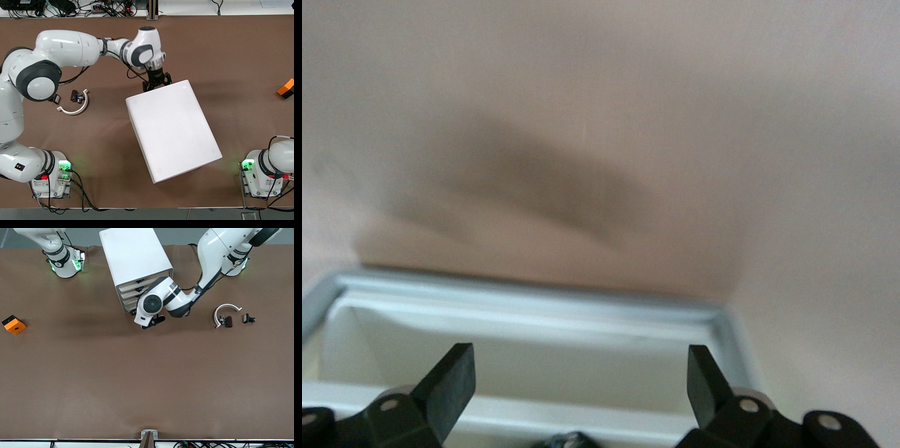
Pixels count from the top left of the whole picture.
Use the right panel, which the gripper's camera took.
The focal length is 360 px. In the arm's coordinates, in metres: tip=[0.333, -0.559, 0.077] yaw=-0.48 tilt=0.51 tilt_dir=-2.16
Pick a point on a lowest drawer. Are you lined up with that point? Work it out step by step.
Lowest drawer: pixel (535, 303)
Spot straight below the gripper: (594, 250)
Gap right in the picture ≈ -0.041 m
Gap up in the picture ≈ -0.038 m
Picture right, in the arm's axes = (cos(yaw), sin(yaw)) = (cos(-0.48), sin(-0.48)) = (0.887, -0.462)
Picture up, in the arm's axes = (-sin(yaw), cos(yaw)) = (0.462, 0.887)
Move = gap right · picture right + gap up · picture up = -0.041 · (0.887, -0.462) + (-0.038) · (0.462, 0.887) = (-0.054, -0.015) m
New position = tip + move = (0.333, -0.559) + (-0.054, -0.015) = (0.279, -0.574) m
Distance to move = √((-0.054)² + (-0.015)²) = 0.056 m
Lined up (within 0.02 m)? 0.056 ≥ 0.02, so no
